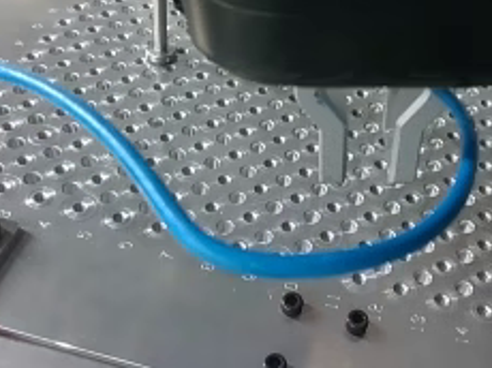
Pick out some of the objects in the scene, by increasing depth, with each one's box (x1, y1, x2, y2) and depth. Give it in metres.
black bolt: [347, 310, 370, 338], 0.293 m
black bolt: [280, 291, 304, 319], 0.294 m

